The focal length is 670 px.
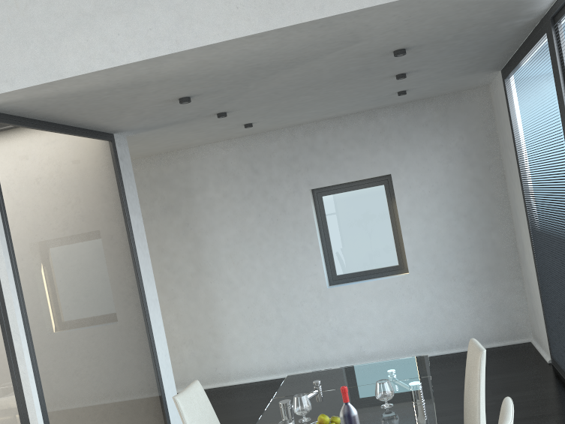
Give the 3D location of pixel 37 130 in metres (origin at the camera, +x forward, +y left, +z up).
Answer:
(4.42, 1.60, 0.53)

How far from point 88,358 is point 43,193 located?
3.72 ft

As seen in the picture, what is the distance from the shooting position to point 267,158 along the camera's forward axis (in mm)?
7315

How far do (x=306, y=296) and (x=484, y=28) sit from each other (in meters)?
3.90

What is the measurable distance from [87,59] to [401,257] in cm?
461

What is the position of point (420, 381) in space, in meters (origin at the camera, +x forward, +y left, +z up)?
(3.67, -0.77, -0.95)

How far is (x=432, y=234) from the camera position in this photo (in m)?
7.01

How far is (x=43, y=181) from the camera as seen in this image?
4372 mm

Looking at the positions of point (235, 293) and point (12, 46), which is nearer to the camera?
point (12, 46)

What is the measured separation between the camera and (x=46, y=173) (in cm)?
443

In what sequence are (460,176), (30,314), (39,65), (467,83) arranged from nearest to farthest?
(39,65)
(30,314)
(467,83)
(460,176)

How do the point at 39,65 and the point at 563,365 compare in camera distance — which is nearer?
the point at 39,65

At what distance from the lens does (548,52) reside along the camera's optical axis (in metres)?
4.19

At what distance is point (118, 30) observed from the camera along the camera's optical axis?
3461 mm

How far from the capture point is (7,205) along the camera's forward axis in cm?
394

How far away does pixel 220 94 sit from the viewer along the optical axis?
470 cm

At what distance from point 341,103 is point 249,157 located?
154 cm

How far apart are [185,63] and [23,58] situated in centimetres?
84

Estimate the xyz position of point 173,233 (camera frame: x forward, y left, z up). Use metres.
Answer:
(7.55, 1.23, -0.24)

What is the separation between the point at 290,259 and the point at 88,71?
4.15 m

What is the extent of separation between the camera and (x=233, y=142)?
7.38 meters

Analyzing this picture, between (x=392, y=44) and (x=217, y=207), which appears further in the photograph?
(x=217, y=207)

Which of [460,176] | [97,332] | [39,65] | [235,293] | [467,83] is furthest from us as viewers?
[235,293]
